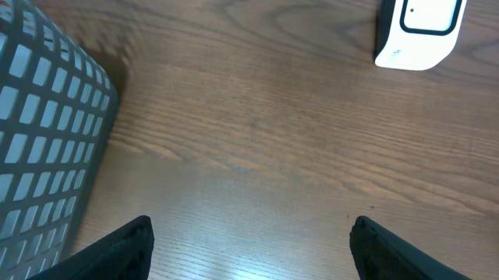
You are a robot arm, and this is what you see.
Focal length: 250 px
Am I supposed to move up or down in my camera frame to point at the white barcode scanner?
Answer:
up
Would the hand remain short of the white barcode scanner following a 7 inches forward move along its axis?
Answer:
yep
Give the horizontal offset in the image from the fingertips to the white barcode scanner. (Unit: inches)
Answer:
right by 8.7 inches
